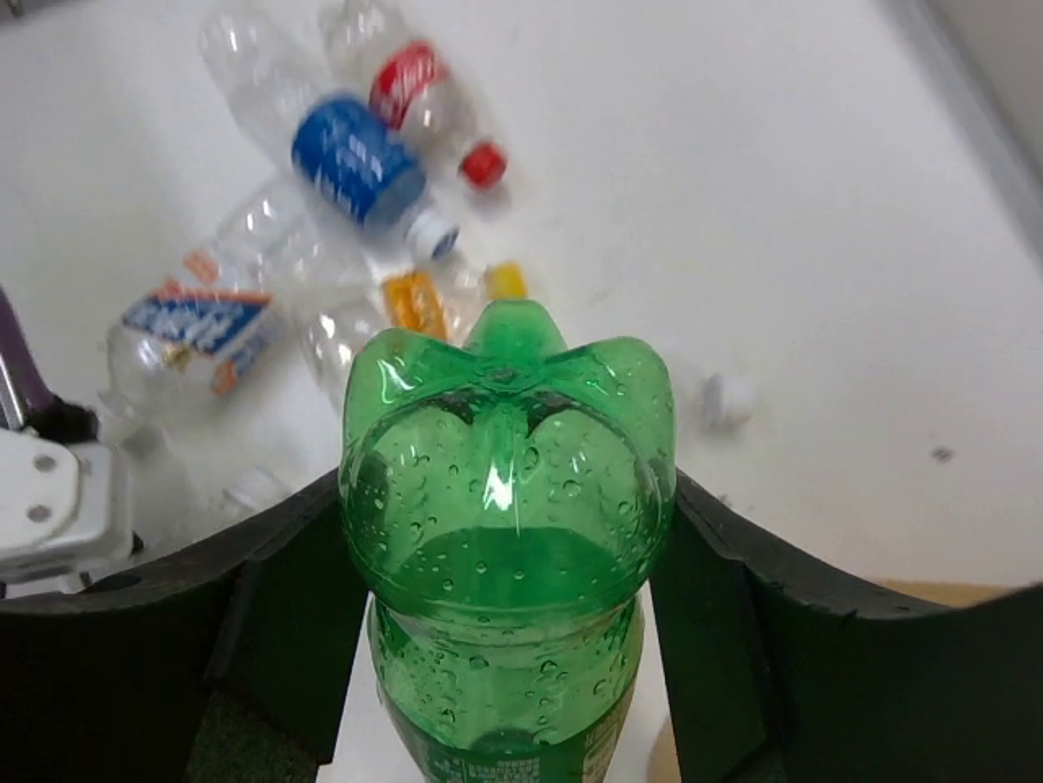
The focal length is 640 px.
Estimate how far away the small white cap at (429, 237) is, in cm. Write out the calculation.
Actual span ≈ 3.3 cm
Edges: (415, 256), (444, 218)
Span in the image = sqrt((444 - 415)^2 + (256 - 218)^2) = 48 px
Depth = focal length * actual span / span in the image = 640 * 3.3 / 48 = 44.0 cm
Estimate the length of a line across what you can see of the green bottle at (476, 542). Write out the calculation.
Actual span ≈ 5.2 cm
Edges: (349, 542), (662, 542)
Span in the image = 662 - 349 = 313 px
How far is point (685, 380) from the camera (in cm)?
45.0
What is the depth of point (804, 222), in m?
0.479
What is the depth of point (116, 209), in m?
0.448
